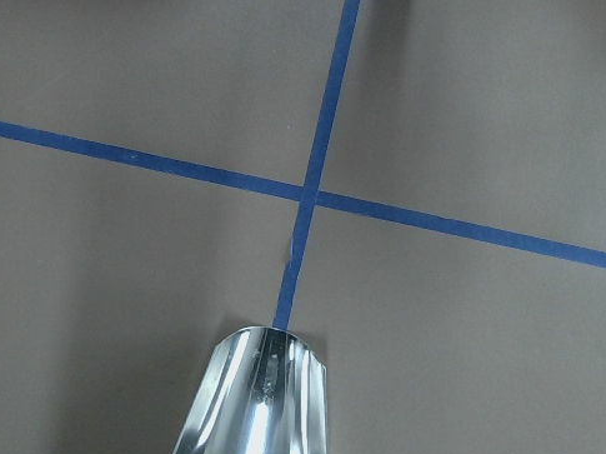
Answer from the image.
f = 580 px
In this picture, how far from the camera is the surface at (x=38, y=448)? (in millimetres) 370 mm
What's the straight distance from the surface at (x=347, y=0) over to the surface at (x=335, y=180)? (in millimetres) 120 mm
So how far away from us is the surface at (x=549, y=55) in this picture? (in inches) 15.3 in
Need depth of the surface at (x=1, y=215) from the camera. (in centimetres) 37.0 cm
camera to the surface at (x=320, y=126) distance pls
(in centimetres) 38.1 cm
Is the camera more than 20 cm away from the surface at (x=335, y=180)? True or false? true
